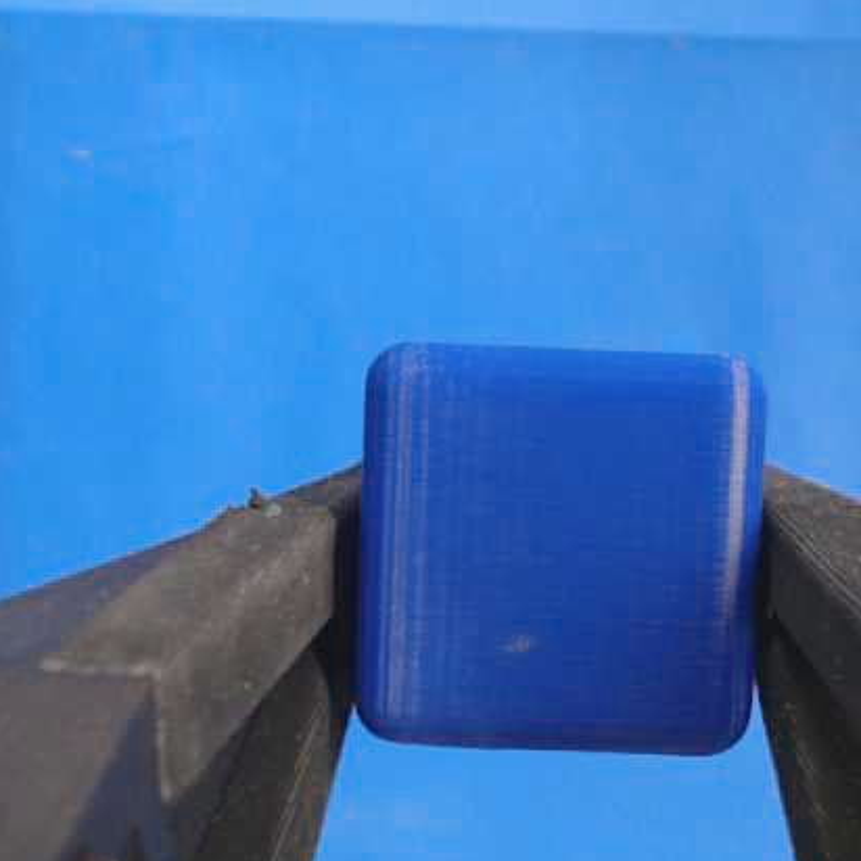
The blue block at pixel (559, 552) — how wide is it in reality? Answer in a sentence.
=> I'd estimate 4.0 cm.
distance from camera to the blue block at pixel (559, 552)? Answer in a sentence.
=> I'd estimate 13.5 cm.
